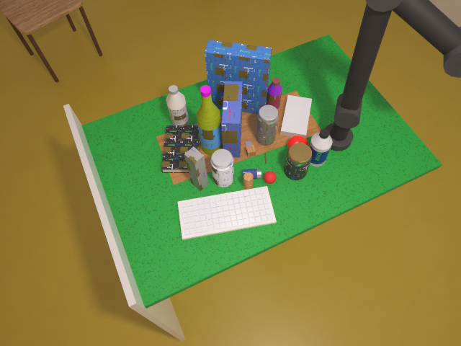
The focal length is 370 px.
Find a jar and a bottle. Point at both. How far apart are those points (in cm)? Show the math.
Jar: at (266, 125), depth: about 122.0 cm
Bottle: at (320, 147), depth: about 119.5 cm
Difference in the image plane: about 18.4 cm
Depth difference = 122.0 - 119.5 = 2.5 cm
Distance = sqrt(difference in the image plane^2 + depth difference^2) = sqrt(18.4^2 + 2.5^2) = 18.6 cm
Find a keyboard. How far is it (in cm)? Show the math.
Pixel: (225, 213)
Edge pixels: (180, 220), (272, 204)
Apparent span = sqrt((272 - 180)^2 + (220 - 204)^2) = 93 px
Real span: about 29.7 cm
Distance = focal length * real span / apparent span = 370 * 29.7 / 93 = 118.2 cm
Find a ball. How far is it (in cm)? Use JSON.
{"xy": [270, 177], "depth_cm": 122.8}
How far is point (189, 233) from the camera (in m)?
1.17
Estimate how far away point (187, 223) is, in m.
1.18
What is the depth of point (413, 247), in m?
2.09
